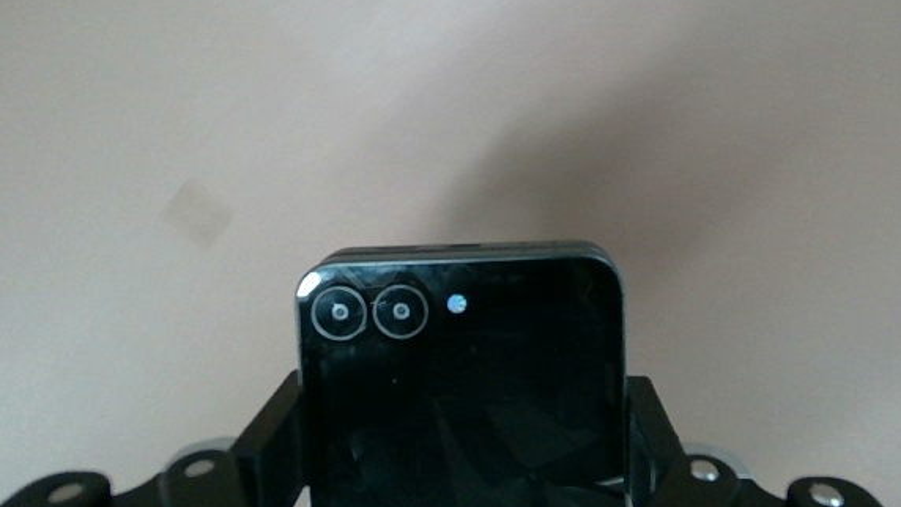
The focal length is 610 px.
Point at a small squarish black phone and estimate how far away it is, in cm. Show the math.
Location: (463, 375)
Edge pixels: (303, 395), (624, 388)
Size in pixels = sqrt((624 - 303)^2 + (395 - 388)^2) = 321 px
Actual size: about 6.9 cm
Depth = focal length * actual size / size in pixels = 610 * 6.9 / 321 = 13.1 cm
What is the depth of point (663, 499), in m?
0.10
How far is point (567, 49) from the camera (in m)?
0.29
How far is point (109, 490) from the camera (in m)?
0.11
